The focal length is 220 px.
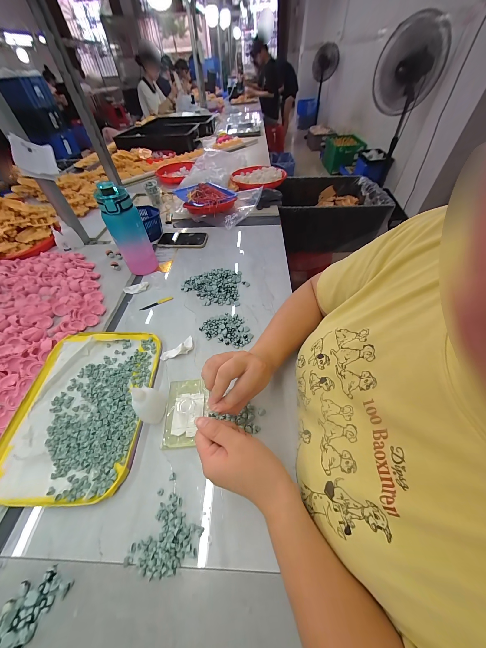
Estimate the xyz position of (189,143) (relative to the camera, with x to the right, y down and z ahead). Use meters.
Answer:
(-0.369, -1.255, 1.519)

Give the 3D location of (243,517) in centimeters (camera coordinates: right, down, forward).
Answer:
(0.0, 24.9, 28.2)

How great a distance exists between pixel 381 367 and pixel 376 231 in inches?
44.70

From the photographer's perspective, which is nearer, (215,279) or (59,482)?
(59,482)

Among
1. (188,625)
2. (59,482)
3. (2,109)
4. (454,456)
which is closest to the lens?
(454,456)

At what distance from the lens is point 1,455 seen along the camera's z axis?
1.052ft

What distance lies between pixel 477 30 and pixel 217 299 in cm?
256.3

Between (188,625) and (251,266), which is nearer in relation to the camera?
(188,625)

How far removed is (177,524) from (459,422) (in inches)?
12.34

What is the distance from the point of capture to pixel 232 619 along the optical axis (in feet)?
0.74

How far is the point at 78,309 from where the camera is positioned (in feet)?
1.64

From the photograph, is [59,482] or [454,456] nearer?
[454,456]

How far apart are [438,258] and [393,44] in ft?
8.86

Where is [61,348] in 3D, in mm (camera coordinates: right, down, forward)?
(-358, 49, 432)

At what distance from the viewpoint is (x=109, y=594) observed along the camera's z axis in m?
0.24

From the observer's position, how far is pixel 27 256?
66.3cm

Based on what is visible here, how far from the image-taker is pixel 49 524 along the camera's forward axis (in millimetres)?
276

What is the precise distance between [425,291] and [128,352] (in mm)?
469

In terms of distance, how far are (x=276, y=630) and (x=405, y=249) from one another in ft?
1.33

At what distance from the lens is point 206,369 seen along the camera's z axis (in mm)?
273

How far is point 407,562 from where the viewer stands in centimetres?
15.2

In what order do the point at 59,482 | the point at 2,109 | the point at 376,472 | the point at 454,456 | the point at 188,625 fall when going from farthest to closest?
1. the point at 2,109
2. the point at 59,482
3. the point at 188,625
4. the point at 376,472
5. the point at 454,456

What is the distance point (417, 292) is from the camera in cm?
20.6
